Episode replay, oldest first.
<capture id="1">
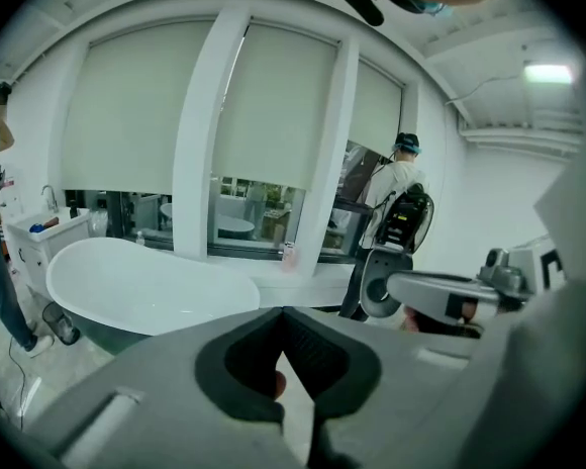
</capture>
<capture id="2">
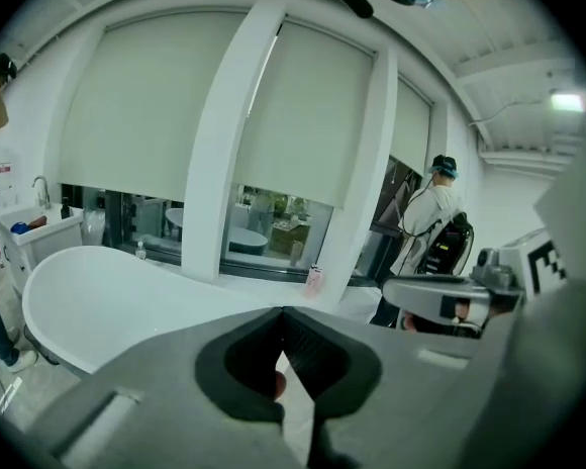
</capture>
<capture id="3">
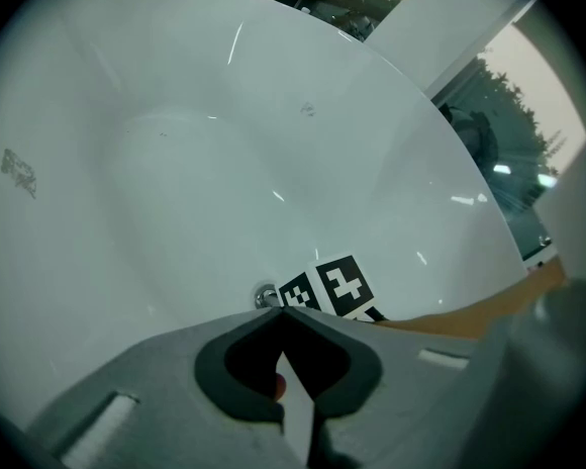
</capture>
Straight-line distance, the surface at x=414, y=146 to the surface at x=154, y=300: 0.6 m.
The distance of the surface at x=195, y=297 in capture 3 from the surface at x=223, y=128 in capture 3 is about 0.5 m.
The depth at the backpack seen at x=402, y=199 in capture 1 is 0.8 m.
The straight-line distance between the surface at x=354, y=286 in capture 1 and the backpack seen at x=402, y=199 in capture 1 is 0.7 m.
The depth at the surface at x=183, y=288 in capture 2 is 0.7 m.
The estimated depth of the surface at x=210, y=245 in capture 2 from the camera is 0.8 m.
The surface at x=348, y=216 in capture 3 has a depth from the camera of 0.4 m.
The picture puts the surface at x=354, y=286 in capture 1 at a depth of 1.1 m.
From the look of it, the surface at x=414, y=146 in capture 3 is 0.2 m from the camera.
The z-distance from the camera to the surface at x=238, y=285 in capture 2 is 1.1 m.
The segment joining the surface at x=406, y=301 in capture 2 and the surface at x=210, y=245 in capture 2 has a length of 0.9 m.
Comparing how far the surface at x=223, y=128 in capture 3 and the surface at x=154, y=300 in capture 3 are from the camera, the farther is the surface at x=223, y=128 in capture 3.
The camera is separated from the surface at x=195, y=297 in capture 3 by 0.3 m.
